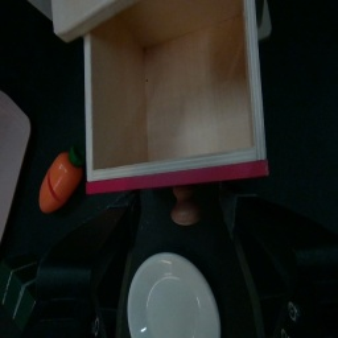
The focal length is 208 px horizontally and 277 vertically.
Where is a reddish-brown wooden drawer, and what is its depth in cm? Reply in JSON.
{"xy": [172, 99], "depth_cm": 20.1}
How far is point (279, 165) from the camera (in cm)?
17.0
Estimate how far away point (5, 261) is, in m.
0.250
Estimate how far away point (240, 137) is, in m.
0.177
